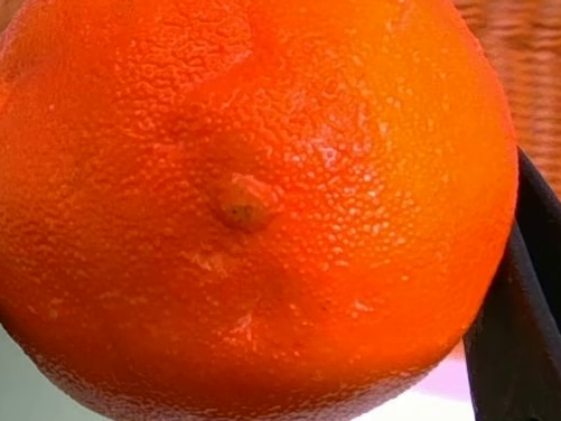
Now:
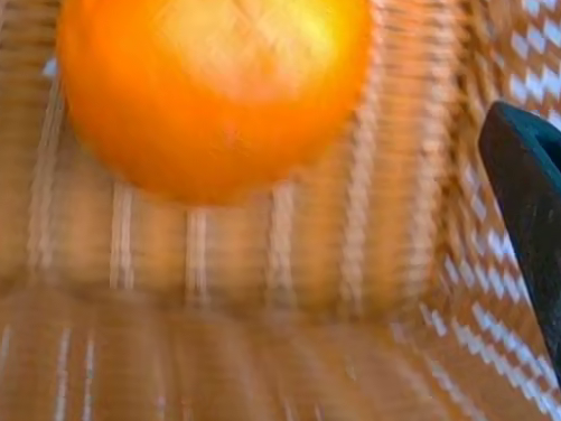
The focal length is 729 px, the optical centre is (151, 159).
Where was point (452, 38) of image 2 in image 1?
out of view
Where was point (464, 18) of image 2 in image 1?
out of view
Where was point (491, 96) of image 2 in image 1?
out of view
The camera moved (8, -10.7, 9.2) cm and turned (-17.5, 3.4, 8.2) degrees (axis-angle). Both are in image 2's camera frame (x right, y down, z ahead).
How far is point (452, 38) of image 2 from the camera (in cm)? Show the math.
Match in image 1: out of view, so can't triangulate
Estimated depth ≈ 23.9 cm
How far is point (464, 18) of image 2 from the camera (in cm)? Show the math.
Match in image 1: out of view, so can't triangulate
Estimated depth ≈ 24.0 cm
